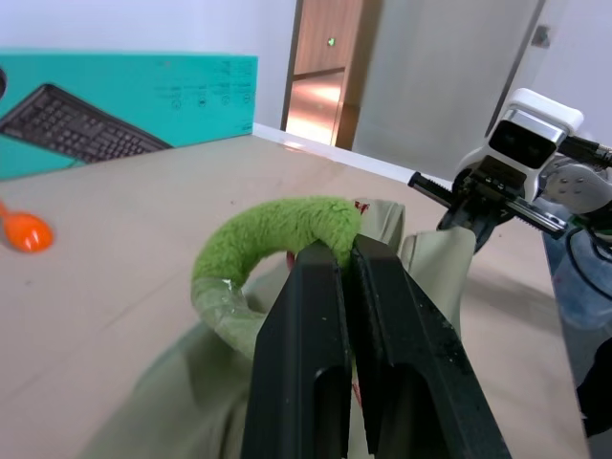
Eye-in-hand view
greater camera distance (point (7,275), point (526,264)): point (526,264)
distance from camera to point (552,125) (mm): 248
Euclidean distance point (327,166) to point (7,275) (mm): 542
